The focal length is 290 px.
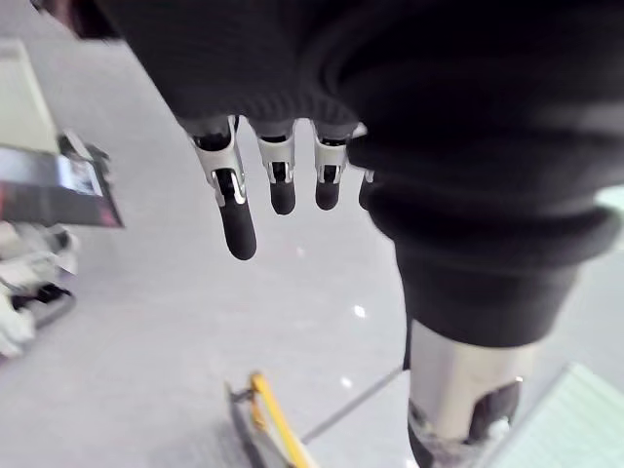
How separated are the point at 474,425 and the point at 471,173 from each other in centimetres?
12.2

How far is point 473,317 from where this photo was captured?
66mm

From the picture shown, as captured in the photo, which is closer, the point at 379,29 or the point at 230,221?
the point at 379,29

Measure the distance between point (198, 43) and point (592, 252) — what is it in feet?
0.292

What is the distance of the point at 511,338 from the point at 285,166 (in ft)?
0.422

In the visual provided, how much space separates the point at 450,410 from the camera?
0.399 feet

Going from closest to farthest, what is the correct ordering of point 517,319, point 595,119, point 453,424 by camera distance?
point 595,119 → point 517,319 → point 453,424

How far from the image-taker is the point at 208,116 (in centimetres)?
9.1

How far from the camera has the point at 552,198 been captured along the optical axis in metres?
0.049

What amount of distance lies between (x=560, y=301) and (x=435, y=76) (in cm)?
5.3

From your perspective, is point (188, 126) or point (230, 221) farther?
point (230, 221)

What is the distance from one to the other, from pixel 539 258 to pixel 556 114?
0.025 meters

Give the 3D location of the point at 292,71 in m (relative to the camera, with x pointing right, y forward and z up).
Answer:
(-0.006, 0.069, 0.040)

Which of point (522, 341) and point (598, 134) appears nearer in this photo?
point (598, 134)

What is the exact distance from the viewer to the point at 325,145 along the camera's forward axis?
0.490ft

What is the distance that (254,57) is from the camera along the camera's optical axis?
2.62 inches

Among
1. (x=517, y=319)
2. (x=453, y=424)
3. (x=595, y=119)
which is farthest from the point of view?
(x=453, y=424)

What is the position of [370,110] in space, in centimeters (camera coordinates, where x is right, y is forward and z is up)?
(1.0, 5.8, 2.7)

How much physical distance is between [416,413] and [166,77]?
0.535ft

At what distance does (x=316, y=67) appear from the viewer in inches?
2.55

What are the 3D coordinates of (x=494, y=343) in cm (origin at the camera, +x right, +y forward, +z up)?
(3.9, 6.5, -2.2)

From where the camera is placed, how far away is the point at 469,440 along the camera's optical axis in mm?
133

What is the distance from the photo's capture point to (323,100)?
0.075 metres
